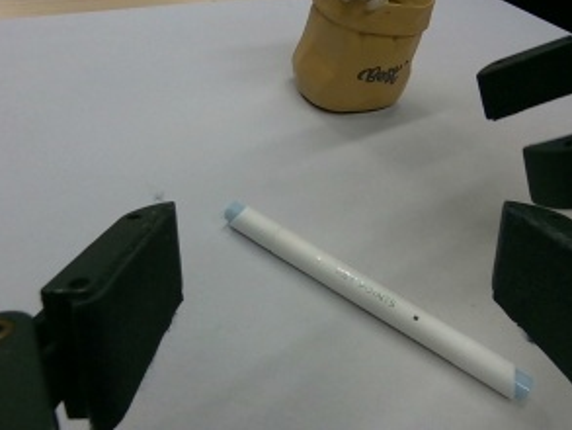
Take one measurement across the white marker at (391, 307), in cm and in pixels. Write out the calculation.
True span ≈ 14.7 cm
Edges: (227, 207), (527, 391)
Apparent span = √((527 - 227)² + (391 - 207)²) = 352 px
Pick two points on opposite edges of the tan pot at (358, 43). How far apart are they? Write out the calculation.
True span ≈ 7.5 cm
Edges: (307, 23), (413, 57)
Apparent span = √((413 - 307)² + (57 - 23)²) = 111 px
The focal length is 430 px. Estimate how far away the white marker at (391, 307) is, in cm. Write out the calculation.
Depth = focal length × true span / apparent span = 430 × 14.7 / 352 = 18.0 cm
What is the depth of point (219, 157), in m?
0.243
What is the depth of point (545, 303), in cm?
8.3
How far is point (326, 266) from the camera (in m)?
0.187
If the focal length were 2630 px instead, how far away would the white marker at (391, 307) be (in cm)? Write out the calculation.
Depth = focal length × true span / apparent span = 2630 × 14.7 / 352 = 109.8 cm
